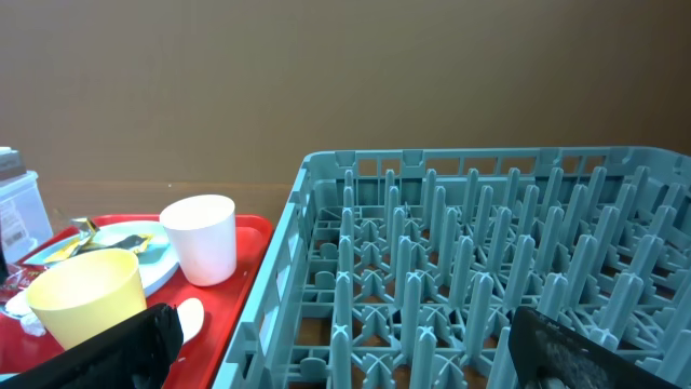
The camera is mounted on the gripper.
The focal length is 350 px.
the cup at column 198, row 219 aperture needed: 6.4 centimetres
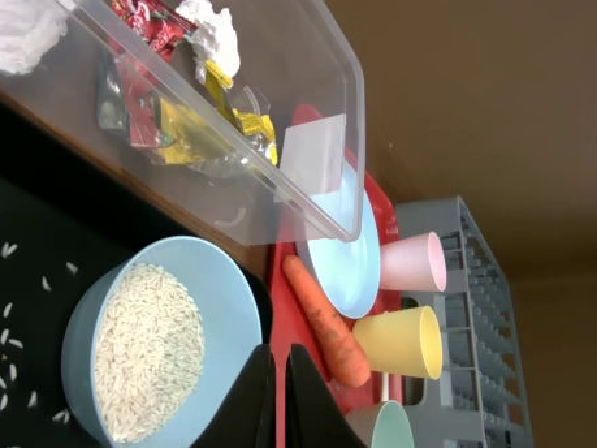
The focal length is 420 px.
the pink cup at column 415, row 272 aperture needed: 7.9 centimetres
